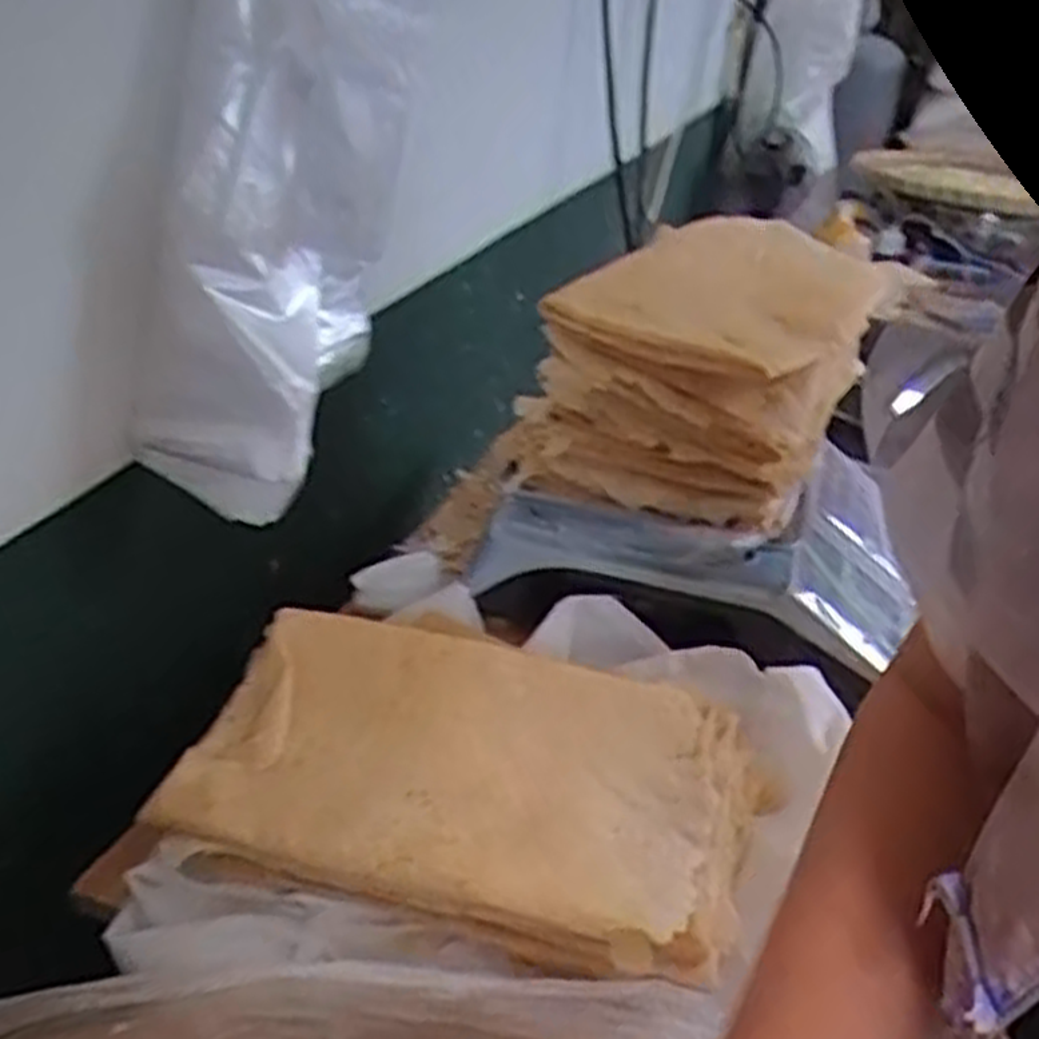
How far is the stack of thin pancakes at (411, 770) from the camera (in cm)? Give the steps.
Edges: (190, 746), (734, 921)
Actual size ≈ 33.1 cm
Size in the image = √((734 − 190)² + (921 − 746)²) = 571 px
Focal length ≈ 1070 px
Distance = focal length × actual size ÷ size in the image = 1070 × 33.1 ÷ 571 = 62.0 cm
